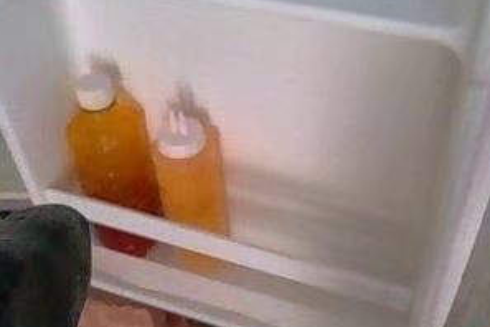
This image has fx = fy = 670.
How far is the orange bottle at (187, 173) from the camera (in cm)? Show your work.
Real size ~ 5.3 cm
Endpoints: (157, 177), (221, 169)
Size in the image = sqrt((221 - 157)**2 + (177 - 169)**2) = 64 px
Distance from the camera = focal length * real size / size in the image = 670 * 5.3 / 64 = 55.5 cm
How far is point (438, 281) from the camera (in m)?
0.482
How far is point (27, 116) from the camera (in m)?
0.516
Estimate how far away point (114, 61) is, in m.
0.539
